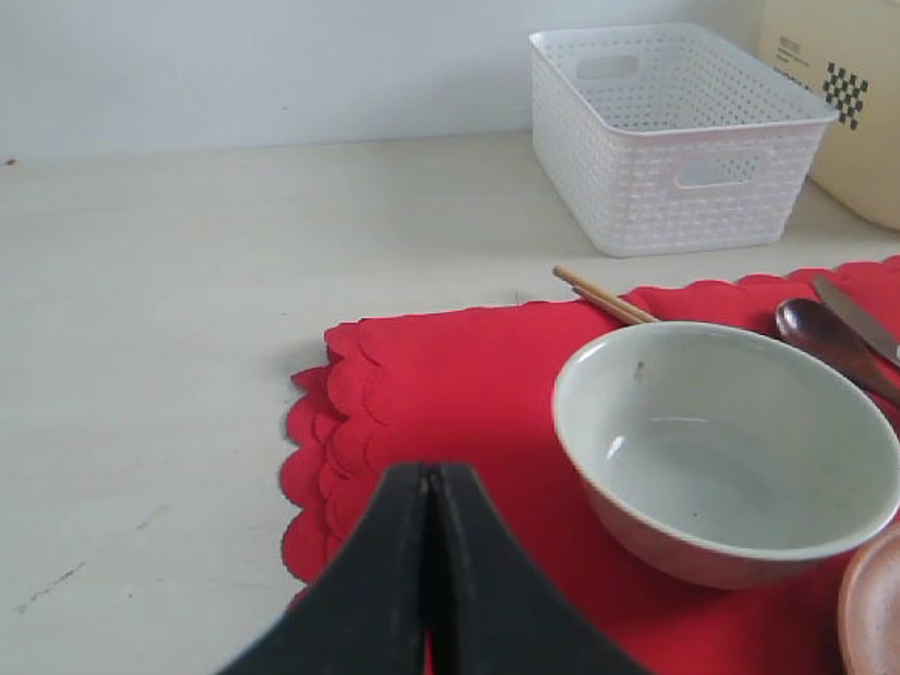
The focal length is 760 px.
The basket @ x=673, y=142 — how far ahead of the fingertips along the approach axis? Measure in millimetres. The basket @ x=673, y=142: 356 mm.
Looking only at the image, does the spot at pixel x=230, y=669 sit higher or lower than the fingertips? The spot at pixel x=230, y=669 is lower in the image.
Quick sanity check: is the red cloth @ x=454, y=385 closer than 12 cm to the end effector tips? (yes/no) no
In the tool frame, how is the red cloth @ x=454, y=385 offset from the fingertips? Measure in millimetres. Move 13 mm right, 98 mm down and 252 mm forward.
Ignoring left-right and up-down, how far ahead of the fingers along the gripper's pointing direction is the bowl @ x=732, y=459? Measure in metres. Around 0.202 m forward.
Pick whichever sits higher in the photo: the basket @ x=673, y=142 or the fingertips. The basket @ x=673, y=142 is higher in the photo.
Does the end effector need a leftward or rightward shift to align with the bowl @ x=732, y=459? Right, I think.
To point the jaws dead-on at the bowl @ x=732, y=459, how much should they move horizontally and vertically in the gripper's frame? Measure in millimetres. Aligning the claw with the bowl @ x=732, y=459 in gripper coordinates takes 137 mm right and 111 mm down.
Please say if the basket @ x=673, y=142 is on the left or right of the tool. Right, judging by the image.
